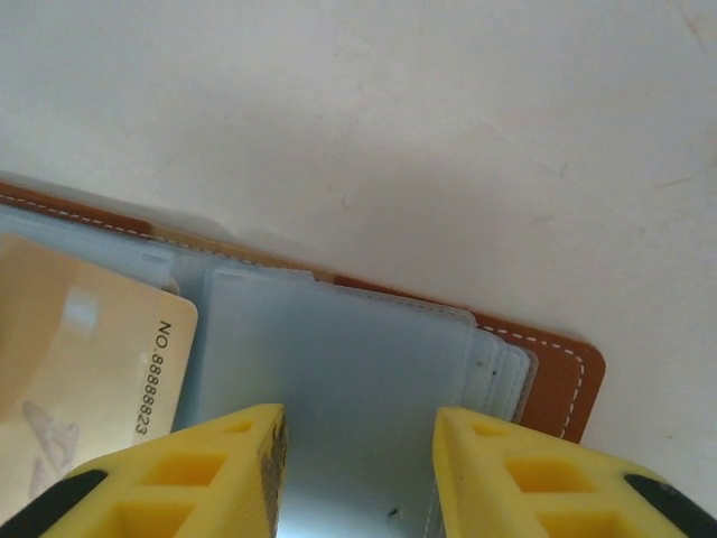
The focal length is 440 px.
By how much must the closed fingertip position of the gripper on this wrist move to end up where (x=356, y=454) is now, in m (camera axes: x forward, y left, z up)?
(0.004, 0.001, -0.008)

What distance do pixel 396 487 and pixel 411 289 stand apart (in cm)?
4.4

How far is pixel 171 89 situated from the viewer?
9.9cm

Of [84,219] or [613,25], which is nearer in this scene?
[613,25]

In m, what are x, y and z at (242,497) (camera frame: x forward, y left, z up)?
(0.064, 0.017, -0.033)

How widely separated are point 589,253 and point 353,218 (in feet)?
0.16

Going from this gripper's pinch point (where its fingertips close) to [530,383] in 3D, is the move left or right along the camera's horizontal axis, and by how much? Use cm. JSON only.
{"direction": "right", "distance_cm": 3.5}

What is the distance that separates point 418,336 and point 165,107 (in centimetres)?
7.6

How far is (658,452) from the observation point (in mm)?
92

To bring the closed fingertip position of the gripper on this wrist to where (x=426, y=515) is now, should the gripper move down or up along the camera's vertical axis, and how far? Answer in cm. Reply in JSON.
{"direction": "down", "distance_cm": 2.2}

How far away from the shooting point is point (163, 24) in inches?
3.82

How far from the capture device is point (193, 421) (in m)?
0.10

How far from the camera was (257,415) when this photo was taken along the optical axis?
3.30 inches

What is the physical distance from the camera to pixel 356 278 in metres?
0.10

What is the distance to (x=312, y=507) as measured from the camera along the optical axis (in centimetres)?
10.0

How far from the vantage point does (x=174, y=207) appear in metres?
0.10

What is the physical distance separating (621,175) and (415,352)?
0.179 feet

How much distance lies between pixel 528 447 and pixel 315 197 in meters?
0.06

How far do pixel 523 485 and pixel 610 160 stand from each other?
63 millimetres

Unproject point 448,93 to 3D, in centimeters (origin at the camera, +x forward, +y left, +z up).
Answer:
(9.0, -1.9, 3.6)

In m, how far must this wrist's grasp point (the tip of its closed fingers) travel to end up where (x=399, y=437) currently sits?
0.009

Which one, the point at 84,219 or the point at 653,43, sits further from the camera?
the point at 84,219

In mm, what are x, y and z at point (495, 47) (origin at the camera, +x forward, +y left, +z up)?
(87, -28, 44)

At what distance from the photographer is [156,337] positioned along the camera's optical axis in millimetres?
97
